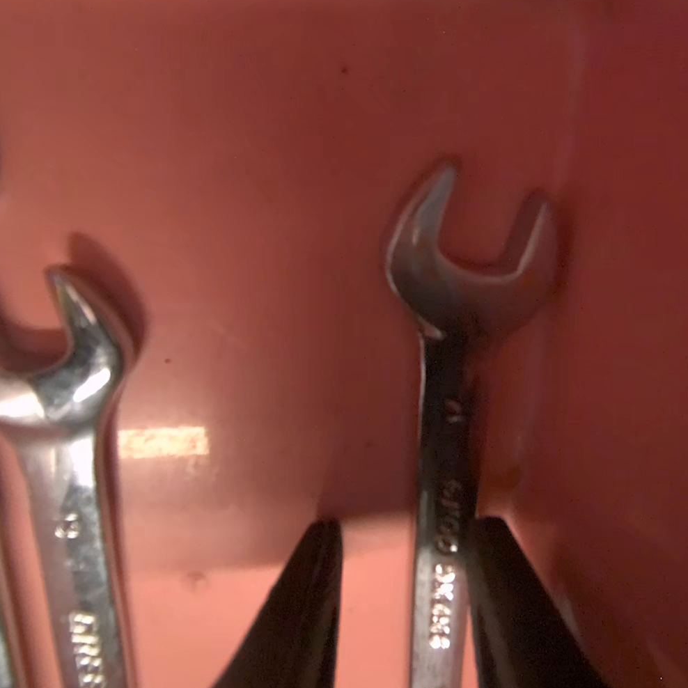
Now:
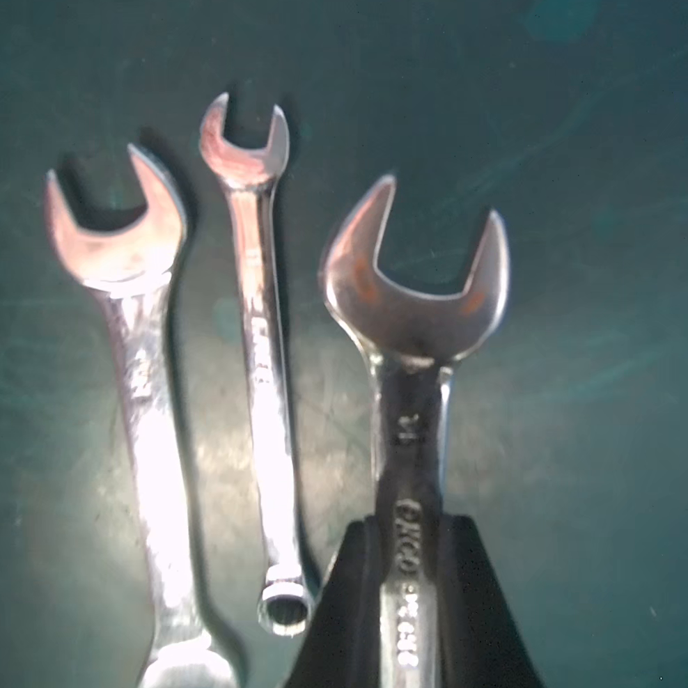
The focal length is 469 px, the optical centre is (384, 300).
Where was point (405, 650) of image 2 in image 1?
moved
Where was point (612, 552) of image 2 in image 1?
out of view
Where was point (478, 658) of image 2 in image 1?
on the gripper
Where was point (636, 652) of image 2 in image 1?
out of view
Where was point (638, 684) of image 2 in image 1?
out of view
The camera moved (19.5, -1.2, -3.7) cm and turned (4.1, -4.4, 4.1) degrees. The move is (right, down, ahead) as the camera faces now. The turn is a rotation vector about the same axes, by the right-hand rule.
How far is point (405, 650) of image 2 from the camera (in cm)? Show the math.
In image 1: it moved, so can't triangulate
Depth ≈ 7.8 cm
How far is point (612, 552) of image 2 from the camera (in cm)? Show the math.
In image 1: out of view, so can't triangulate
Depth ≈ 15.5 cm
